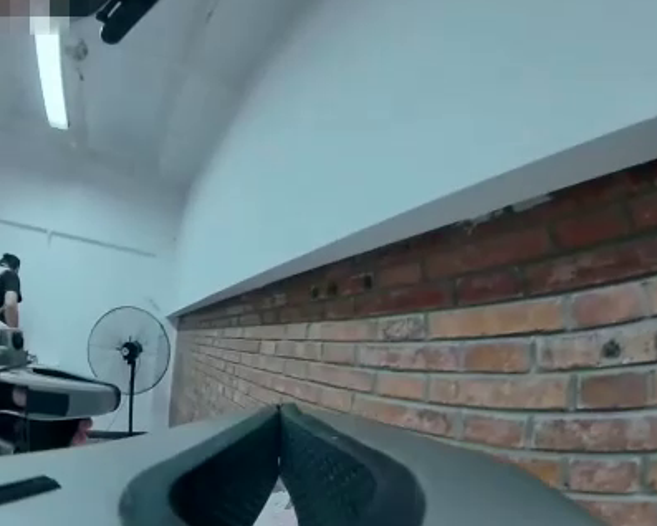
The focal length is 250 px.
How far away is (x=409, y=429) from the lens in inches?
16.53

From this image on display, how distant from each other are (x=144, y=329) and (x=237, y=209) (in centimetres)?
163.0

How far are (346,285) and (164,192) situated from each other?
111.71 inches

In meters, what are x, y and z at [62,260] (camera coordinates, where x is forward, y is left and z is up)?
(1.638, 2.592, 0.077)

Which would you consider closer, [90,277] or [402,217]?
[402,217]

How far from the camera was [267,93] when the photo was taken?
1129 mm

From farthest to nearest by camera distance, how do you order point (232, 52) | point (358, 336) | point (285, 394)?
point (232, 52) > point (285, 394) > point (358, 336)

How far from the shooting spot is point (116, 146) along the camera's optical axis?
1.952 m

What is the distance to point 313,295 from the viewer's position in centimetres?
73.6

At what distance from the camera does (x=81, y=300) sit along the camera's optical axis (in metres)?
1.703

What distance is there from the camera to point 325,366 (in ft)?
2.060

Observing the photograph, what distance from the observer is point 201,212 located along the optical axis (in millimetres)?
1675

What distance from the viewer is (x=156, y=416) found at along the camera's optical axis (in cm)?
184.3

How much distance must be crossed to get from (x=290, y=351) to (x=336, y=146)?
602mm

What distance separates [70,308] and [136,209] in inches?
50.39

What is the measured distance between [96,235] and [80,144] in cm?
107.4

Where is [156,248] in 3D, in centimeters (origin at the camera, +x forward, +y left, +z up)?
(232.6, 185.7, 18.0)

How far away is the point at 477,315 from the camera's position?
0.402 meters

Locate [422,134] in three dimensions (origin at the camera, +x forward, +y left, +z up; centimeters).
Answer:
(40.1, -16.4, 21.6)

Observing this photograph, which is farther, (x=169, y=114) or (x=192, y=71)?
(x=169, y=114)

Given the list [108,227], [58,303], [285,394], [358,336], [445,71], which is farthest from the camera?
[108,227]

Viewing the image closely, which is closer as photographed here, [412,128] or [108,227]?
[412,128]

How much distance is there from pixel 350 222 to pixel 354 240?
0.041 m
